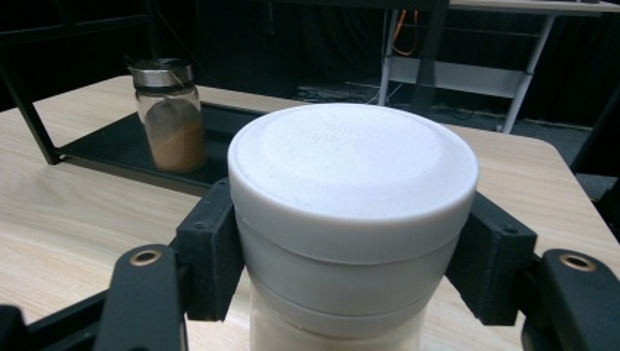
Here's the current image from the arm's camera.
Distance of the spot at pixel x=452, y=155 from the lens, in inches? Answer: 2.8 inches
Find the distance between the white lid @ x=353, y=165 and the camera. [inches] Answer: 2.6 inches
Is the spot at pixel x=461, y=211 less than 1.2 inches out from the lens? Answer: no
Camera-to-spot at pixel x=205, y=174 range, in inches? Answer: 13.5 inches
The spot at pixel x=369, y=189 — depth, in inches? Answer: 2.4 inches
